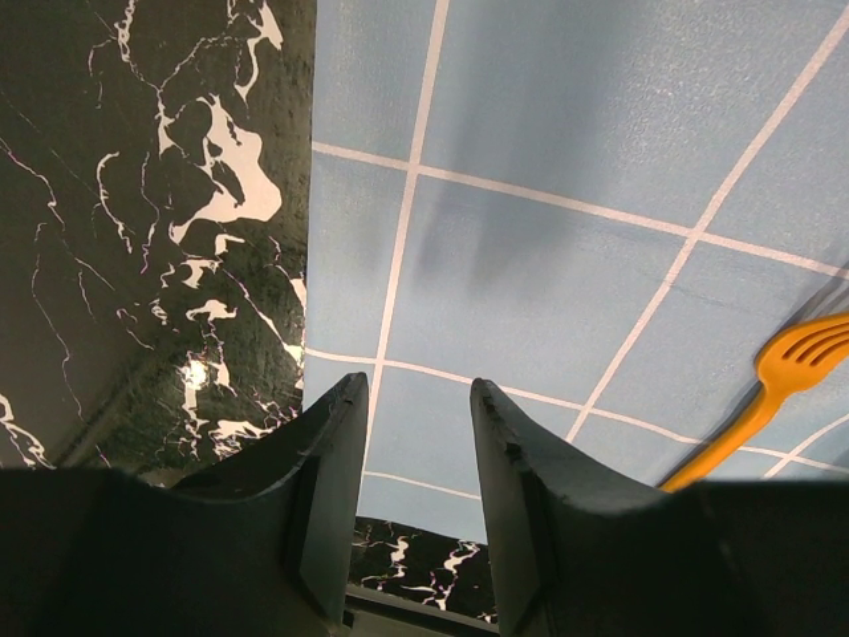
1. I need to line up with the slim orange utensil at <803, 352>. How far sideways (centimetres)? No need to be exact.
right 12 centimetres
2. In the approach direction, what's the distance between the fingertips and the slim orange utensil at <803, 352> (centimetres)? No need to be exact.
2 centimetres
